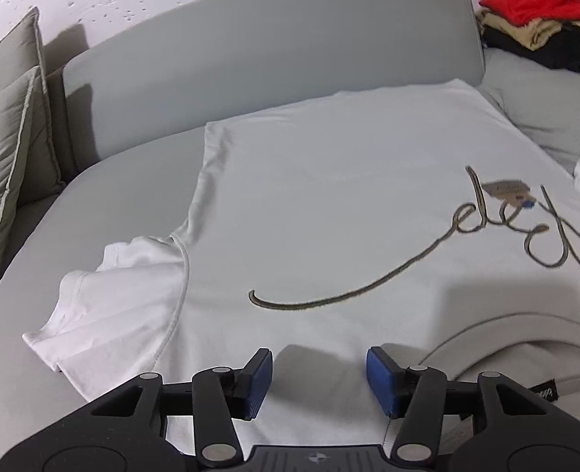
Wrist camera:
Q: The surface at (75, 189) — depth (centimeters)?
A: The surface at (75, 189) sits about 51.7 centimeters away.
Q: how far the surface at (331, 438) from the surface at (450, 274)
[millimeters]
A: About 123 millimeters, straight-line.
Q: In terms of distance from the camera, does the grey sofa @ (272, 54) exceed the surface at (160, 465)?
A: Yes.
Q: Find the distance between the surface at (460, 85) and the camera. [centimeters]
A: Maybe 47.8 centimeters.
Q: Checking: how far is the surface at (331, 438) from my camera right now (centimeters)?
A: Its depth is about 13.5 centimeters.
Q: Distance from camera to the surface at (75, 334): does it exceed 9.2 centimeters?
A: Yes.
